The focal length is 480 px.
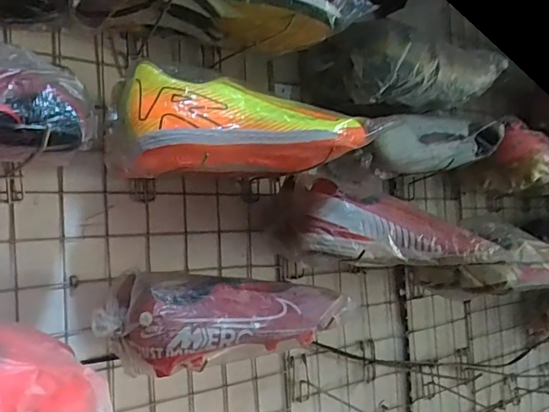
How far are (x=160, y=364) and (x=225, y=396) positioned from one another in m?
0.220

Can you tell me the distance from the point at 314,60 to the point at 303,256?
30.2 cm

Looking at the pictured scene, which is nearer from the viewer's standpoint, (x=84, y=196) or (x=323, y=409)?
(x=84, y=196)

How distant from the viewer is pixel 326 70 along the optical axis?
0.691 m

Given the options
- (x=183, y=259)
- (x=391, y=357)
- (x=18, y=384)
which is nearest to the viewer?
(x=18, y=384)

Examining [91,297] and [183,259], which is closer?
[91,297]

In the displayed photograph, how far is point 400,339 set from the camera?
2.755 feet

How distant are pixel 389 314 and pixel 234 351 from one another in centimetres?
31.2

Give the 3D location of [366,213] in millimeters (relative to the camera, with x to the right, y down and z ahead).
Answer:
(109, 9, 576)

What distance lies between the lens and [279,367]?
0.698 m

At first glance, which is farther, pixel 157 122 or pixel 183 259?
pixel 183 259

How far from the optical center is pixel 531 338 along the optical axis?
108.7cm

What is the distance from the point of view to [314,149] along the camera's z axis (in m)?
0.523

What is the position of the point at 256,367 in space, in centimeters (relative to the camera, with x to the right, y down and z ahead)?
(-2.4, 22.4, 67.2)

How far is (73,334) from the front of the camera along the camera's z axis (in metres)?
0.544

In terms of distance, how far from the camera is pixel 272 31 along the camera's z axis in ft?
1.746

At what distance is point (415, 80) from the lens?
0.642 m

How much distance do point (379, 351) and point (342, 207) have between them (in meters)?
0.354

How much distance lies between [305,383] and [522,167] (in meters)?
0.474

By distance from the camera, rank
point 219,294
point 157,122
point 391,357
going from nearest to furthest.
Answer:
point 157,122
point 219,294
point 391,357

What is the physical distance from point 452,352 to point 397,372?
16.1 centimetres

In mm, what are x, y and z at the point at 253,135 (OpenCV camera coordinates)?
(-20, -68, 467)

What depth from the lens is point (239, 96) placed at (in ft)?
1.546
